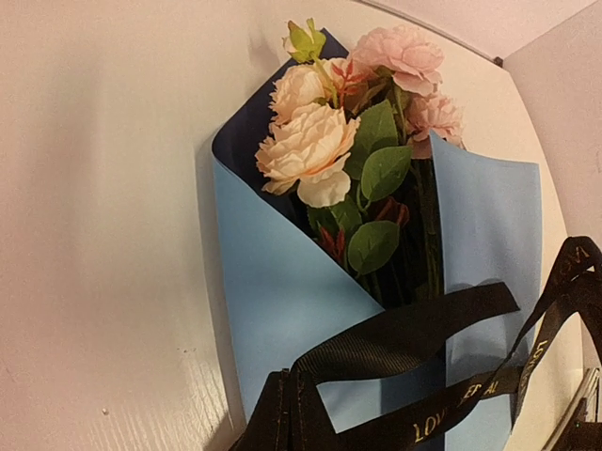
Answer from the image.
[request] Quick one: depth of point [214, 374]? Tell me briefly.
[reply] Point [214, 374] sits 17.1 cm from the camera.
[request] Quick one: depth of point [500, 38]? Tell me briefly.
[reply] Point [500, 38] sits 50.6 cm from the camera.
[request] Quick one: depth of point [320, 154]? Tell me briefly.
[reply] Point [320, 154] sits 16.7 cm from the camera.
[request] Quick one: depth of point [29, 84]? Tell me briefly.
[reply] Point [29, 84] sits 15.7 cm from the camera.
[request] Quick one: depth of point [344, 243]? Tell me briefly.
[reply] Point [344, 243] sits 19.7 cm from the camera.
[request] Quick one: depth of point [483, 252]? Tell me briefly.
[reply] Point [483, 252] sits 19.6 cm from the camera.
